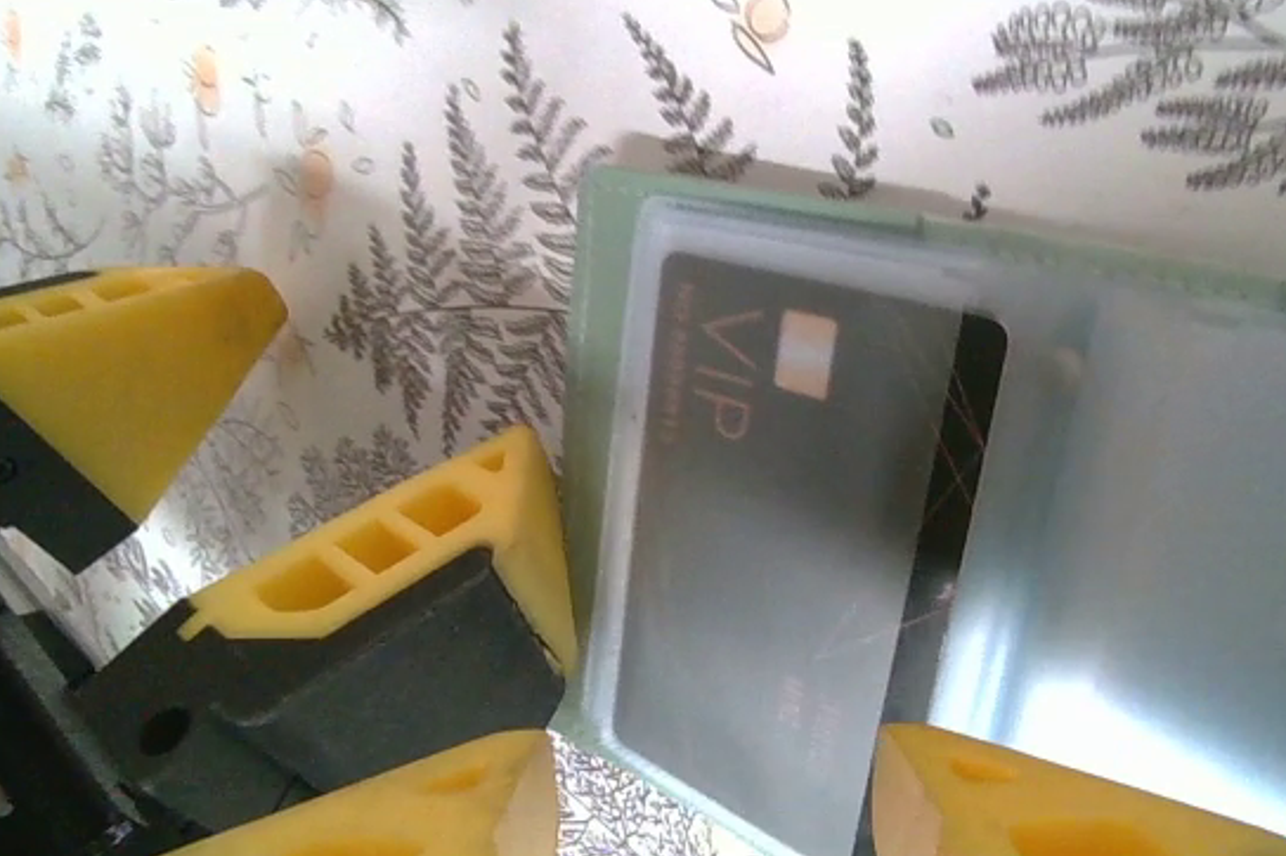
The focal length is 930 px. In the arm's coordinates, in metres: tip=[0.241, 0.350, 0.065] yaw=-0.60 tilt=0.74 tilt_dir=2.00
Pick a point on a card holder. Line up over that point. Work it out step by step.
Card holder: pixel (1171, 537)
Where the gripper would land: (901, 656)
Error right in the picture: about 0.032 m
Error up in the picture: about 0.019 m
Picture right, in the arm's axes = (cos(yaw), sin(yaw)) = (cos(-0.60), sin(-0.60)) = (0.825, -0.565)
Picture up, in the arm's axes = (-sin(yaw), cos(yaw)) = (0.565, 0.825)
Move = error right * picture right + error up * picture up = 0.032 * (0.825, -0.565) + 0.019 * (0.565, 0.825) = (0.037, -0.002) m
New position = tip + move = (0.241, 0.350) + (0.037, -0.002) = (0.278, 0.348) m
Distance to move = sqrt(0.037^2 + (-0.002)^2) = 0.037 m
Lined up to begin with (within 0.02 m)? 0.037 >= 0.02, so no
